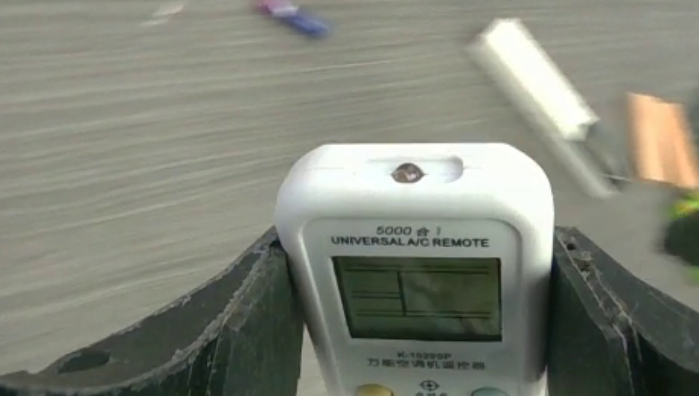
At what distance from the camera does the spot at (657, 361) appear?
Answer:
The range from the camera to the spot at (657, 361) is 7.2 cm.
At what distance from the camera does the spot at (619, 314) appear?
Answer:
The distance from the camera to the spot at (619, 314) is 9.0 cm.
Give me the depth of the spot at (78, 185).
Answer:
The spot at (78, 185) sits 35.1 cm from the camera.
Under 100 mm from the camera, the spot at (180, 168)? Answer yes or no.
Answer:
No
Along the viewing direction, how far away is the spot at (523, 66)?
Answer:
The spot at (523, 66) has a depth from the camera of 45.5 cm.
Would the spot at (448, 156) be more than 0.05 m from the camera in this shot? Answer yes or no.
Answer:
Yes
